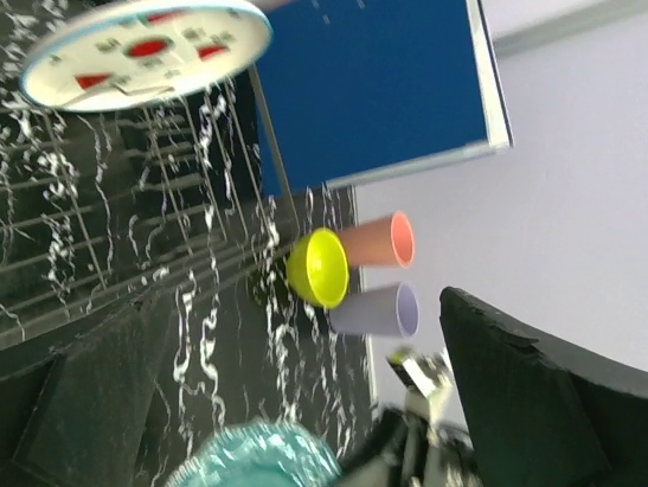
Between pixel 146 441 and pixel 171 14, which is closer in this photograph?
pixel 171 14

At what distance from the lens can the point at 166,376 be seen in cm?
48.2

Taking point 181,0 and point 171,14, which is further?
point 171,14

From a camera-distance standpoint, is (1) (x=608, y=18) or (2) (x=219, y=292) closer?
(2) (x=219, y=292)

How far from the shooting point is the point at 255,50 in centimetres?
42.8

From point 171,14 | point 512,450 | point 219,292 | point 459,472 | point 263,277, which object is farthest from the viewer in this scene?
point 263,277

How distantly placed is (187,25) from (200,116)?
22.8 cm

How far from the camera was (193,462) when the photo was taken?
0.323m

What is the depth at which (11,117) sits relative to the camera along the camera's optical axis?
1.254ft

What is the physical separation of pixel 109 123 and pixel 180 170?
9.7 centimetres

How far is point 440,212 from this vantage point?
0.901 m

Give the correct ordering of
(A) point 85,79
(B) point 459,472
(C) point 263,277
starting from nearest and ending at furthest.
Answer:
1. (A) point 85,79
2. (B) point 459,472
3. (C) point 263,277

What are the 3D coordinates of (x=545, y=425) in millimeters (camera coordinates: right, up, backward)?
(41, -34, -87)

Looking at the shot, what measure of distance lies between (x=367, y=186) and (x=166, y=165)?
524mm

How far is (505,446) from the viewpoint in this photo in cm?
10.3

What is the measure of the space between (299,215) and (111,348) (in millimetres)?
639

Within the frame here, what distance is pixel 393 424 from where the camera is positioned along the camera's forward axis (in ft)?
1.381

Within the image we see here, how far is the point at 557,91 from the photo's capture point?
2.638 feet

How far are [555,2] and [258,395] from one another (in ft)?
2.530

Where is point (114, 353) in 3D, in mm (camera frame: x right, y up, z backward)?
(-47, -25, -102)

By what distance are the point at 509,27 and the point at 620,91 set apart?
0.215 meters

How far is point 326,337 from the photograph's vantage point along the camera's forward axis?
752 millimetres

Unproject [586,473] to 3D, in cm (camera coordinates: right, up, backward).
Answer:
(4.2, -3.6, -7.4)
